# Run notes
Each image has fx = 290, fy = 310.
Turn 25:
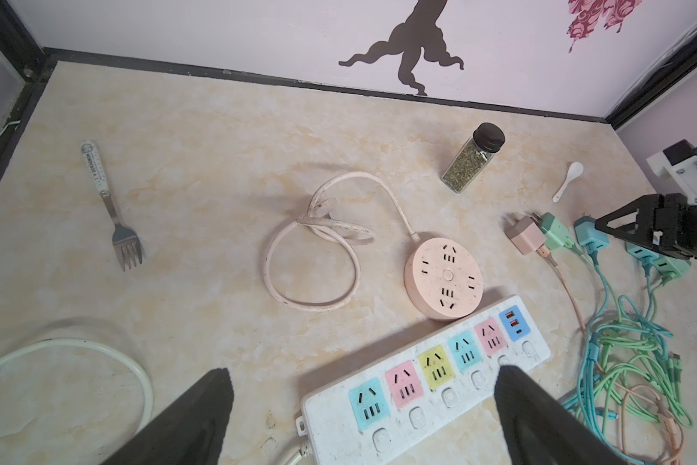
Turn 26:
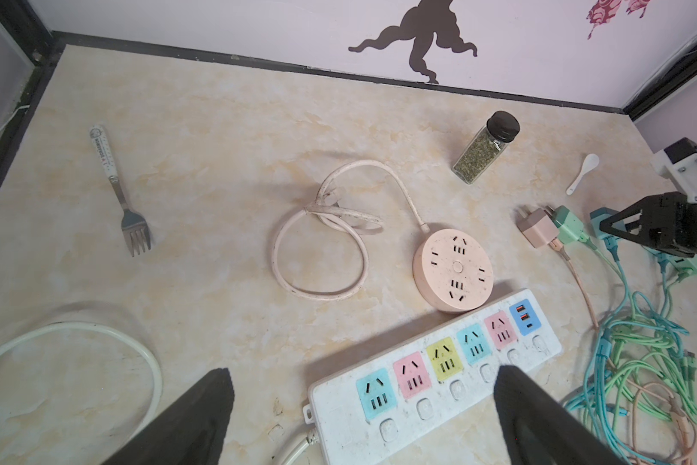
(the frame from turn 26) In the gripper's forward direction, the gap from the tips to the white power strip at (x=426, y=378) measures 13.8 cm.
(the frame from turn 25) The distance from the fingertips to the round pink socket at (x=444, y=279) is 29.8 cm.
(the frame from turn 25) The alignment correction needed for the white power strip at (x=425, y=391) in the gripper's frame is 7.0 cm right and 19.8 cm down.
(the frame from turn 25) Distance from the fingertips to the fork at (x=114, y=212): 37.3 cm.
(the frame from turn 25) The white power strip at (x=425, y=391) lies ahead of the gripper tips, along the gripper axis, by 13.3 cm.
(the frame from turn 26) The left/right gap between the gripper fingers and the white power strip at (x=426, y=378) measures 7.1 cm right.
